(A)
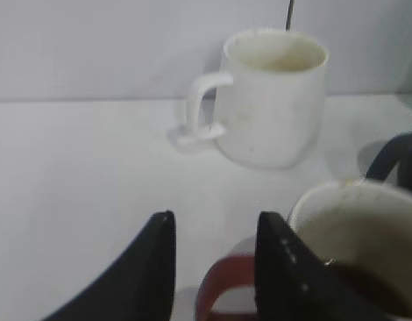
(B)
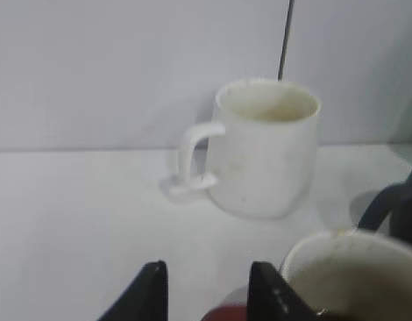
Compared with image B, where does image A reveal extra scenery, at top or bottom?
bottom

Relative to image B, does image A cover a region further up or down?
down

